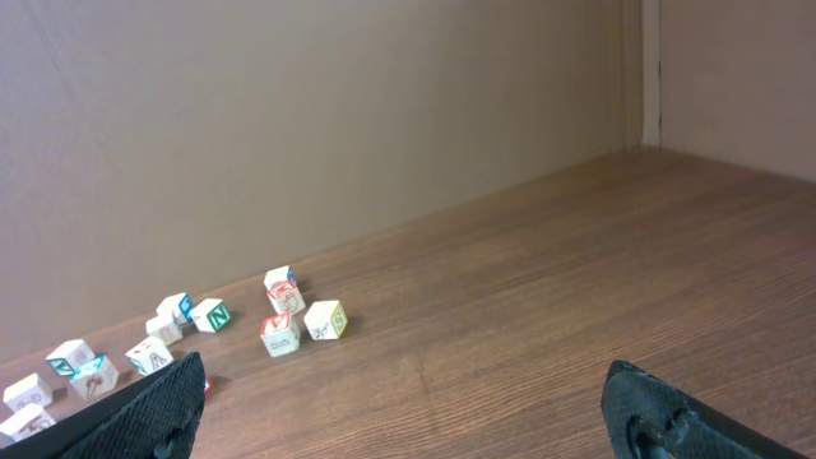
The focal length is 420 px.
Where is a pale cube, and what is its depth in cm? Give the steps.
Position in the image: (324, 319)
Edge pixels: (305, 322), (345, 318)
Apparent span = sqrt((345 - 305)**2 + (322 - 318)**2) = 40 px
True span ~ 4.2 cm
Depth = focal length * true span / apparent span = 420 * 4.2 / 40 = 44.1 cm
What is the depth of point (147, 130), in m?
0.526
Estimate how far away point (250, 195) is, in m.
0.586
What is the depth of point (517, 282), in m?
0.440
